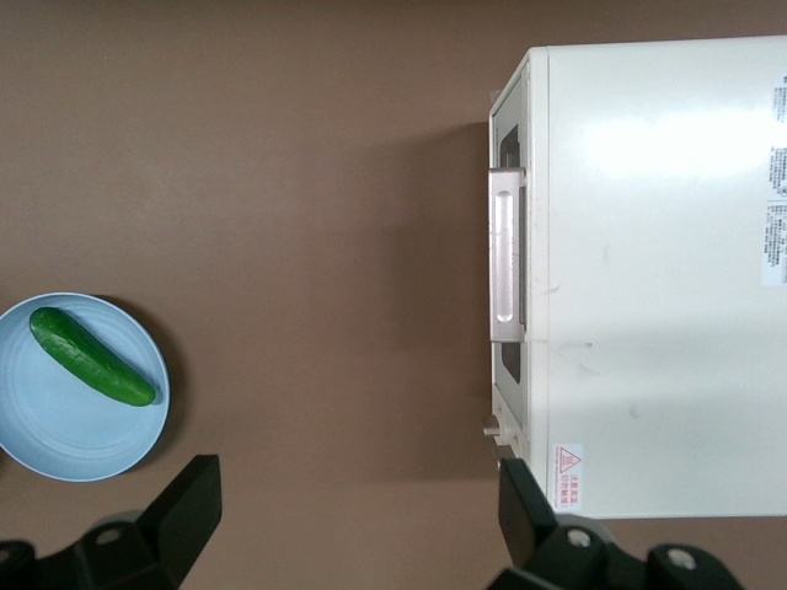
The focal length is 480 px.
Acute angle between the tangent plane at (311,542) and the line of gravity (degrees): 90
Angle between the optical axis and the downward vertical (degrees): 5
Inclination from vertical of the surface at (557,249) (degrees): 87
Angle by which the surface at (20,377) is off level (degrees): 17
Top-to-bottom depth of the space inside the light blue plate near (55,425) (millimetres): 21
